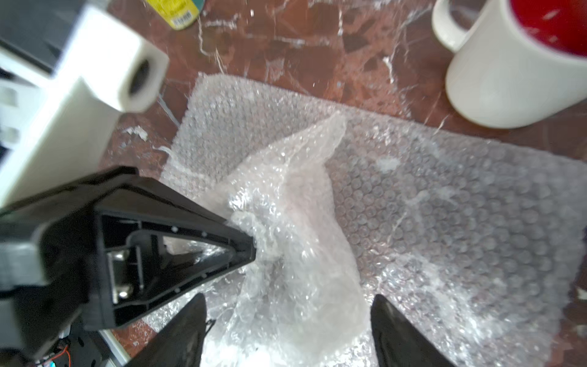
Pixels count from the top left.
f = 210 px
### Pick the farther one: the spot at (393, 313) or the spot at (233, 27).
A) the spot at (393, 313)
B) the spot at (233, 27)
B

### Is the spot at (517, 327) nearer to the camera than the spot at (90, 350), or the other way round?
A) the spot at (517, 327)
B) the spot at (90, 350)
A

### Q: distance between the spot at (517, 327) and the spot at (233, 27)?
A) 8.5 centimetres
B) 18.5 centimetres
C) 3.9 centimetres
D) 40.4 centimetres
D

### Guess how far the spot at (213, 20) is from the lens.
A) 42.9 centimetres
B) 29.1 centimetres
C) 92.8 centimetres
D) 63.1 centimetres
B

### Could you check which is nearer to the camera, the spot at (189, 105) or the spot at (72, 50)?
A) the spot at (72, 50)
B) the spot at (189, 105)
A

